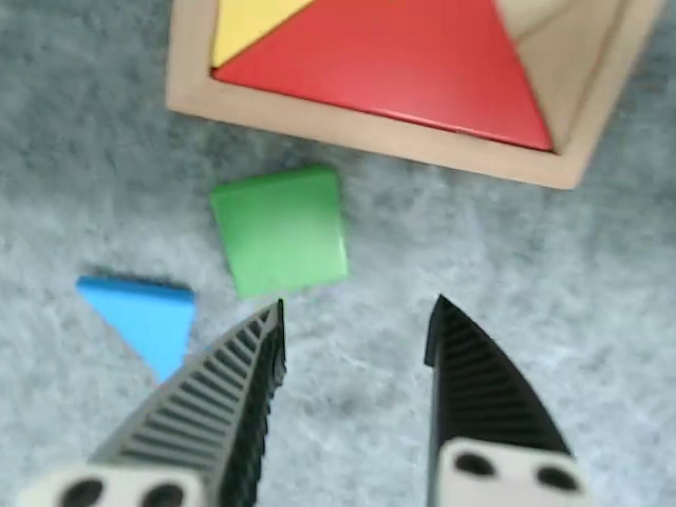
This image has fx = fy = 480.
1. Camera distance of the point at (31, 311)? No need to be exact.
15 centimeters
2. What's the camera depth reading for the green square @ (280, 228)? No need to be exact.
14 centimeters
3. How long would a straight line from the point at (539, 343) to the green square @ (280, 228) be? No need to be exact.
11 centimeters
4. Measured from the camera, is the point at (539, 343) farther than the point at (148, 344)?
Yes
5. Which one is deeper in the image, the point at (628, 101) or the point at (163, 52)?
The point at (628, 101)
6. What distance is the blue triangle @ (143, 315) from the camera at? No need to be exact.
14 centimeters
